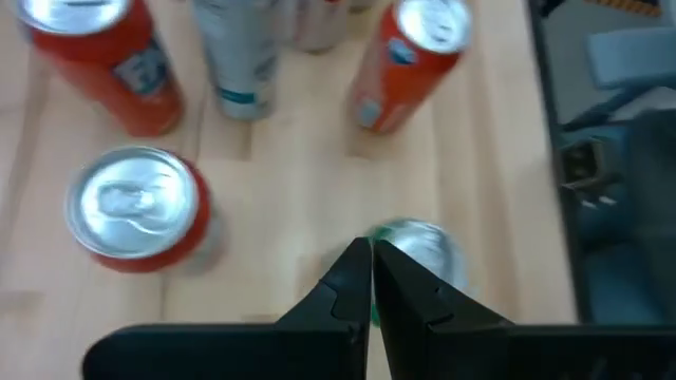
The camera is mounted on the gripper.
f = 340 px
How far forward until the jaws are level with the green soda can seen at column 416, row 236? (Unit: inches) 2.6 inches.
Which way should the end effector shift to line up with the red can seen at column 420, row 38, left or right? Right.
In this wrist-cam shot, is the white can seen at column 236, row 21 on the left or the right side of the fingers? Left.
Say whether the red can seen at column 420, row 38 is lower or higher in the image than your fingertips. Higher.
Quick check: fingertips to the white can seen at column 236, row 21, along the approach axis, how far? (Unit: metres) 0.113 metres.
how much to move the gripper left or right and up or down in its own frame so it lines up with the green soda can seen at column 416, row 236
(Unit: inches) Right 1.2 inches; down 1.1 inches.
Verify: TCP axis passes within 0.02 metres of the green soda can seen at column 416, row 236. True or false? False.
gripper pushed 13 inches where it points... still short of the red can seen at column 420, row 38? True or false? False.
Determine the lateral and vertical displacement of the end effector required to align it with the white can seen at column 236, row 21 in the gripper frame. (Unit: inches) Left 2.7 inches; up 3.2 inches.
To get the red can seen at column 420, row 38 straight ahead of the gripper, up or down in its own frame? Up.
